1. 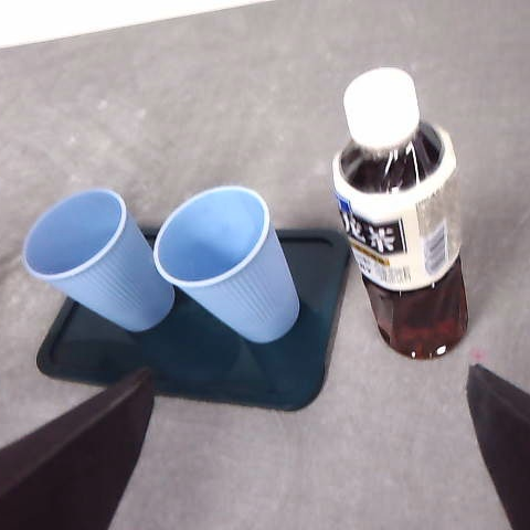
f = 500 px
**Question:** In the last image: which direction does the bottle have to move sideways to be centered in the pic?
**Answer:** Left.

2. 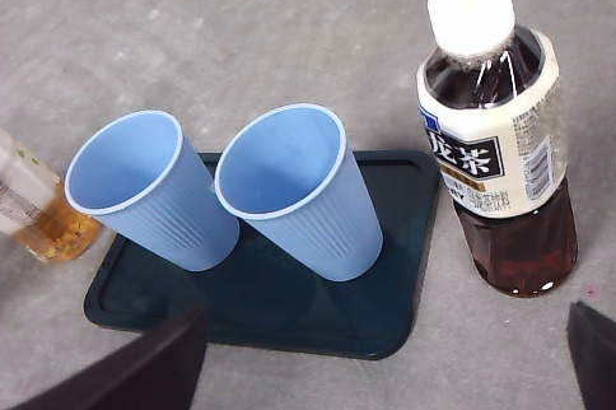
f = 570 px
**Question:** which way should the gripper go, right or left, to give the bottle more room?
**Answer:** Left.

